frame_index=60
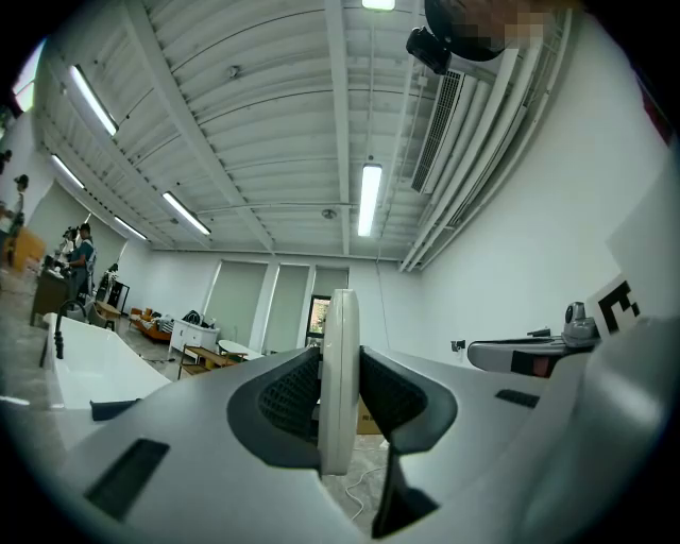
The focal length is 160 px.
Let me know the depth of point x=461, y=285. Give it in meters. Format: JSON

{"estimate_m": 2.15}

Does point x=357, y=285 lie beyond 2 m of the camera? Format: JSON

{"estimate": true}

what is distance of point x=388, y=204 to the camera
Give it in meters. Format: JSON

{"estimate_m": 2.51}

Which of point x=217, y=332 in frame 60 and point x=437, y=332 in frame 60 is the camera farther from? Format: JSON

{"estimate": "point x=217, y=332 in frame 60"}

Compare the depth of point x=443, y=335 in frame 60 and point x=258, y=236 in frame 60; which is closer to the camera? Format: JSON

{"estimate": "point x=443, y=335 in frame 60"}

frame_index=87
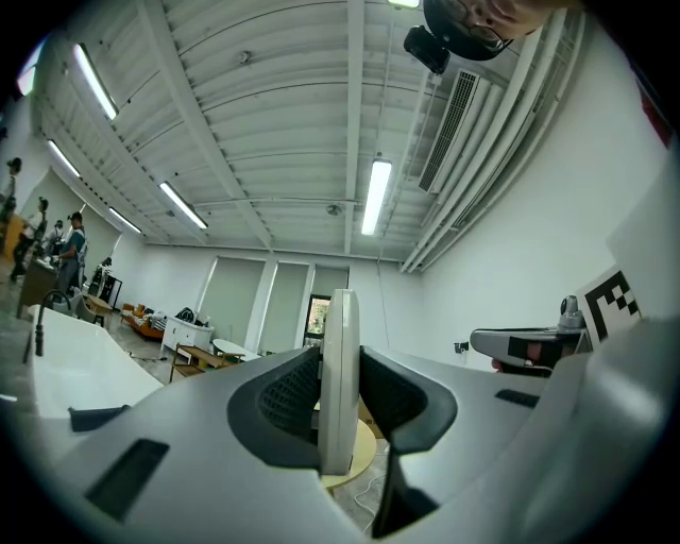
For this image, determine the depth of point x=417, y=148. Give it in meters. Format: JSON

{"estimate_m": 1.55}

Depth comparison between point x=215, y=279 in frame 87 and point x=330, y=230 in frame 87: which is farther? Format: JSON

{"estimate": "point x=215, y=279 in frame 87"}

